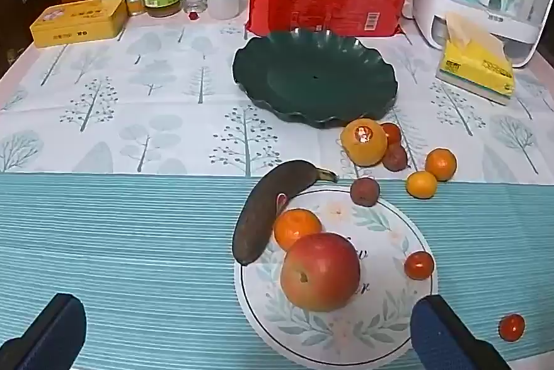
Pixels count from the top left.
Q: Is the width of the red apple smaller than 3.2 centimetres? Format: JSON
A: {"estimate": false}
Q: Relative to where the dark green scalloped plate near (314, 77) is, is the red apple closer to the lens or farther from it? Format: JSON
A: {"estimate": "closer"}
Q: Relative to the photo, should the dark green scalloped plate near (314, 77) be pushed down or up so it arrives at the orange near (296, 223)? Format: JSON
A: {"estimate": "down"}
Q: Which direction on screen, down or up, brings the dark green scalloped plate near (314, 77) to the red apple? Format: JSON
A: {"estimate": "down"}
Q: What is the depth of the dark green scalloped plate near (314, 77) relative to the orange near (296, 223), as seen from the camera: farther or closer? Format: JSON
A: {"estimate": "farther"}
